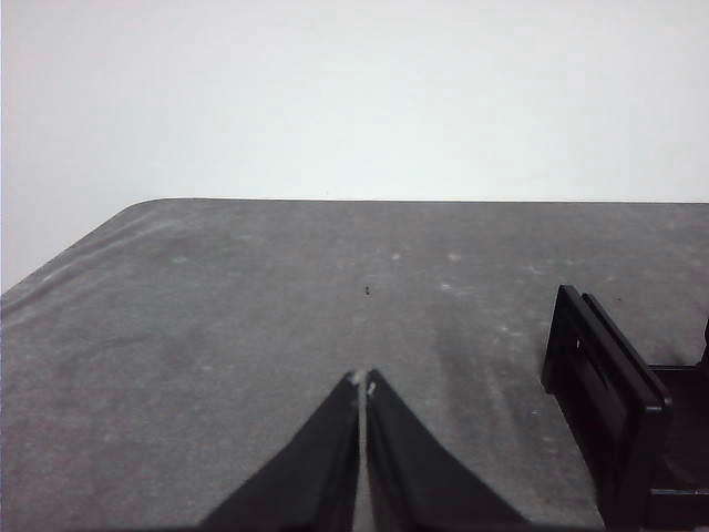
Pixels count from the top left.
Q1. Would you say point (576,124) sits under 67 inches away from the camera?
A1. yes

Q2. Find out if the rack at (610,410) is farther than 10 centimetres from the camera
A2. yes

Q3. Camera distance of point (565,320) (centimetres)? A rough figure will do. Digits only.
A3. 32

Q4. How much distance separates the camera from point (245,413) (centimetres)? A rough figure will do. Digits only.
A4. 33

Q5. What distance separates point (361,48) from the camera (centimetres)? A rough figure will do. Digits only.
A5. 67

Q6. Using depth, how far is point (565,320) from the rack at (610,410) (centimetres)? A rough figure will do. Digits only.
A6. 7

